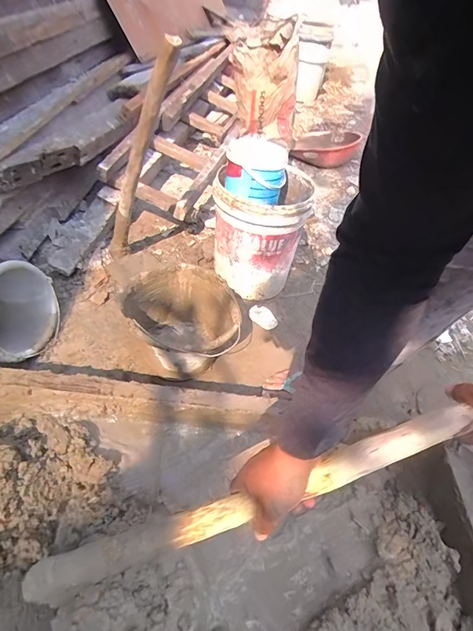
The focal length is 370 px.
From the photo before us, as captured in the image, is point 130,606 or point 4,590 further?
point 4,590

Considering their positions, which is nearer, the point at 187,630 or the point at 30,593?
the point at 30,593

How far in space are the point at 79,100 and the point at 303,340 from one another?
1302 mm

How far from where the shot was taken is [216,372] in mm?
1044

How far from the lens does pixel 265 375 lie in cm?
104.9

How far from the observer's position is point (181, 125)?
6.291ft

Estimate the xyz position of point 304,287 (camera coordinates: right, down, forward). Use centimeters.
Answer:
(25.2, -10.4, 137.5)

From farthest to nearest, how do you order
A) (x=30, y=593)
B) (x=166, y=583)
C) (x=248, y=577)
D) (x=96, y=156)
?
1. (x=96, y=156)
2. (x=248, y=577)
3. (x=166, y=583)
4. (x=30, y=593)

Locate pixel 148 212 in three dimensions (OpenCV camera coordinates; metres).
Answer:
(-0.364, -0.427, 1.539)

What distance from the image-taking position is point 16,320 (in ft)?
3.693

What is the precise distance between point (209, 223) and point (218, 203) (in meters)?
0.499

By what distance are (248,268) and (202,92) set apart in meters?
1.531

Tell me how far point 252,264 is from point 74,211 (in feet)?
2.545

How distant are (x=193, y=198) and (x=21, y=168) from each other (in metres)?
0.554

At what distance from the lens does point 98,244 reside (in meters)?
1.325

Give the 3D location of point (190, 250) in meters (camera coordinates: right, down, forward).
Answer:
(-0.178, -0.254, 1.449)

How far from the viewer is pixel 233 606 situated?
63.3 centimetres

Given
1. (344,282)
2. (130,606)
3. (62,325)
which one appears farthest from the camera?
(62,325)

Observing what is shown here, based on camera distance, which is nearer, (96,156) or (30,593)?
(30,593)

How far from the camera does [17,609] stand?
61.8 centimetres

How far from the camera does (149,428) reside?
0.856m

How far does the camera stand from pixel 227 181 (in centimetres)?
111.2

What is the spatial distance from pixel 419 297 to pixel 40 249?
1.308 metres
